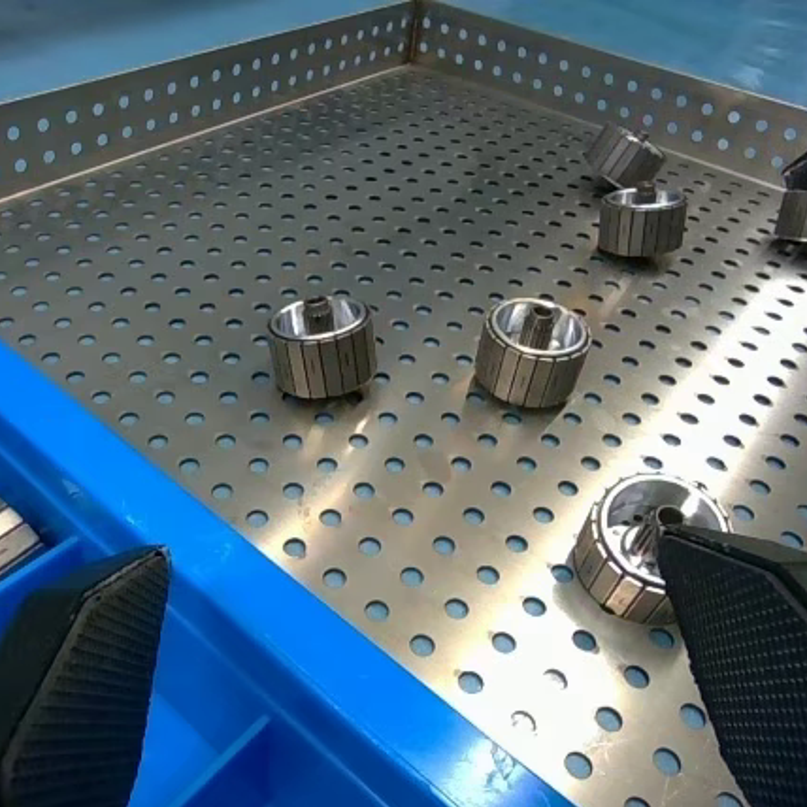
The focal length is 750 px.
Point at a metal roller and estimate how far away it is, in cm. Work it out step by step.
Position in the image: (323, 338)
Edges: (272, 355), (374, 339)
Apparent size = √((374 - 272)² + (355 - 339)²) = 103 px
Physical size ≈ 3.6 cm
Depth = focal length · physical size / apparent size = 750 · 3.6 / 103 = 26.2 cm
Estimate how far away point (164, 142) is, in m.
0.417
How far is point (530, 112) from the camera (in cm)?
46.4
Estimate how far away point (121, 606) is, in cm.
8.6
